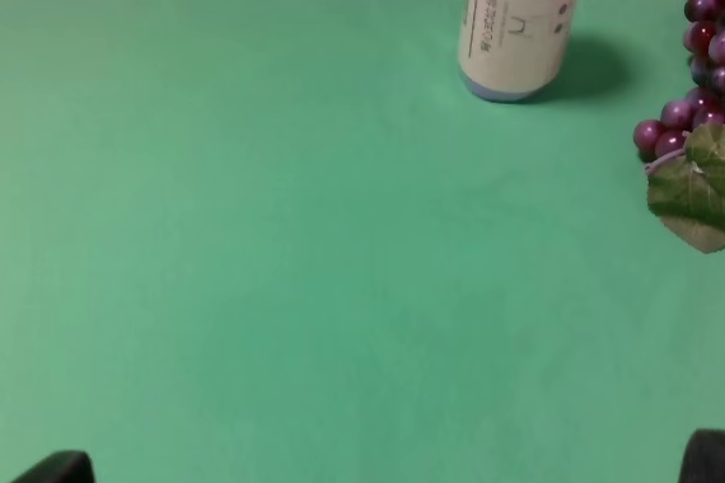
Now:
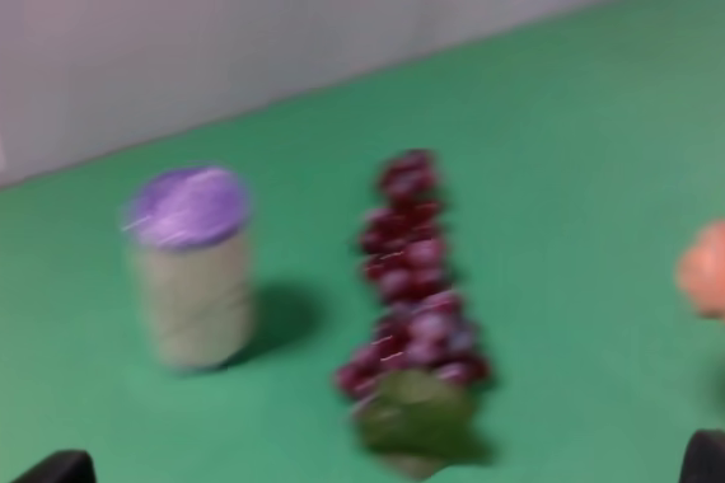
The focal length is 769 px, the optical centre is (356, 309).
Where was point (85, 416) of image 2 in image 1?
[324, 150]
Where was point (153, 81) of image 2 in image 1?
out of view
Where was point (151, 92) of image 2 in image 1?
out of view
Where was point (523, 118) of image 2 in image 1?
out of view
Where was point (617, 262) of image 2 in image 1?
out of view
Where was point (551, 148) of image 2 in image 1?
out of view
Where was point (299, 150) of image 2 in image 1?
out of view
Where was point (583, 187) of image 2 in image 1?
out of view
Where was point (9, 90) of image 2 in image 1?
out of view
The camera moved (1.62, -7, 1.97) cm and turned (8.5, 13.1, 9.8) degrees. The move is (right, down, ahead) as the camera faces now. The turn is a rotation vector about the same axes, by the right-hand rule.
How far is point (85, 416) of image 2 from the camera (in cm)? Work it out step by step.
In image 1: (324, 150)
Lens distortion: small
Corrected for the turn = (324, 150) rotated by (-8.5, -13.1, -9.8) degrees = (128, 285)
Parallax in y = 285 − 416 = -131 px
Pixels from centre = 285 − 309 = -24 px
Depth = (focal length × move down − pixels from centre × move ahead) ÷ parallax = (769 × (-7) − (-24) × 1.97) ÷ (-131) = (-5383 − (-47.28)) ÷ (-131) = -5335.72 ÷ (-131) = 40.7 cm
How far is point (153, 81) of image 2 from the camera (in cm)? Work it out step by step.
In image 1: out of view, so can't triangulate
Depth by eye ≈ 57.8 cm
